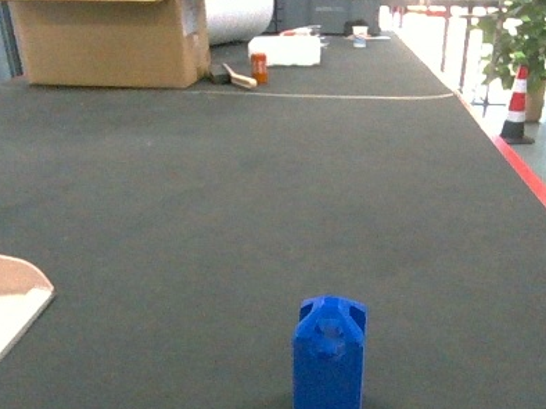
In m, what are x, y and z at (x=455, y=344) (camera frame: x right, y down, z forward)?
(0.157, 0.121, 0.455)

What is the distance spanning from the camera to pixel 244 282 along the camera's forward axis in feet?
1.85

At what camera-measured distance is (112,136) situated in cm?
107.8

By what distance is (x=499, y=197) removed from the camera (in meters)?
0.79

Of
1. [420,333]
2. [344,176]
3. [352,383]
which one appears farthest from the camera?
[344,176]

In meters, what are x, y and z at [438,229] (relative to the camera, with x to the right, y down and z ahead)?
(0.210, 0.032, 0.686)

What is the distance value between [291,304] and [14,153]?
684 millimetres

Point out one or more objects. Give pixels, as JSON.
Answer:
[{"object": "potted plant", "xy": [539, 0]}]

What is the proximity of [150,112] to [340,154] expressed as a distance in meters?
0.49

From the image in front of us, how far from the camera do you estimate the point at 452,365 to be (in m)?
0.43

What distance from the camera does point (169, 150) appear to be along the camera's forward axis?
1.00 m

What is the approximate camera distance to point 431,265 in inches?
23.43

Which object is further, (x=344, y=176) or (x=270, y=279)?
(x=344, y=176)

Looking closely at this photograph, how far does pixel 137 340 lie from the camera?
47.1 cm

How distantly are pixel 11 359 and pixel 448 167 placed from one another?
710 mm

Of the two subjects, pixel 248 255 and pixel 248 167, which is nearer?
pixel 248 255

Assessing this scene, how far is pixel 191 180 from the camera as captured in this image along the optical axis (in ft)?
2.81

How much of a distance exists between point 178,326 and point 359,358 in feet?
0.69
